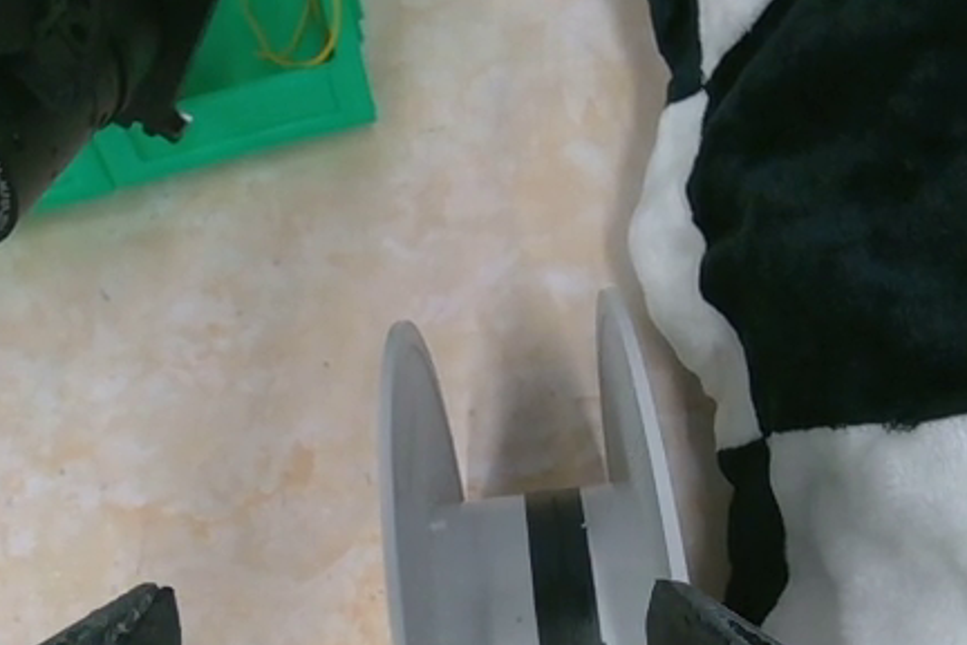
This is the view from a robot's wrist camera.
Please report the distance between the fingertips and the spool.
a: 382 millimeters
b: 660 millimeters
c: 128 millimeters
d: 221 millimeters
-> c: 128 millimeters
